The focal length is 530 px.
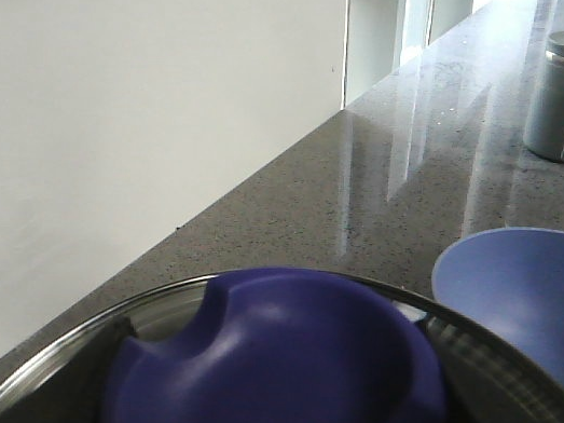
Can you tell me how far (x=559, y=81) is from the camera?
584 mm

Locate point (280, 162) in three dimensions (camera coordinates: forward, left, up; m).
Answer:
(0.620, 0.001, 0.057)

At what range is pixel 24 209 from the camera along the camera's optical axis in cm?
35.1

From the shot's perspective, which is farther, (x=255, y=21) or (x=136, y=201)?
(x=255, y=21)

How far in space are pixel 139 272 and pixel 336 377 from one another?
369 millimetres

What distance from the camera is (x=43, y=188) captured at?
14.19 inches

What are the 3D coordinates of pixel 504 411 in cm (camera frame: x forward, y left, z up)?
(7.6, -3.1, -2.8)

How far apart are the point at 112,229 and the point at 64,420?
0.374 meters

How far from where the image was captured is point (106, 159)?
0.402 m

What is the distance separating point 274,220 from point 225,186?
7.6 cm

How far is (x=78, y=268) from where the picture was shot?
16.01 inches

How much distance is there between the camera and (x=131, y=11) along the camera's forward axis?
1.277 feet

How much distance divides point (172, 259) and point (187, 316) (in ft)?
0.935

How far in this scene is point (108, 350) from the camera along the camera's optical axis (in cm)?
8.9

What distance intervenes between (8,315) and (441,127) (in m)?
0.561

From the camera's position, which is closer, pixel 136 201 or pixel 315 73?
pixel 136 201

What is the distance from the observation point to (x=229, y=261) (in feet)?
1.498

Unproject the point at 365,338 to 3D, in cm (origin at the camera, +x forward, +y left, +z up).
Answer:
(9.7, -1.5, -2.3)

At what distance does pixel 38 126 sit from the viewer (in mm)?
345

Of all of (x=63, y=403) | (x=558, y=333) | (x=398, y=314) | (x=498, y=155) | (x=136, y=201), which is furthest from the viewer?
(x=498, y=155)

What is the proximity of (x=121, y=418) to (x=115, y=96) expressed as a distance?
34.9 centimetres

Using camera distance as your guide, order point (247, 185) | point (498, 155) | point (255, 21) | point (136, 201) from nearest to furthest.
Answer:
point (136, 201), point (255, 21), point (247, 185), point (498, 155)

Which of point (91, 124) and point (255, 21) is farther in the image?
point (255, 21)
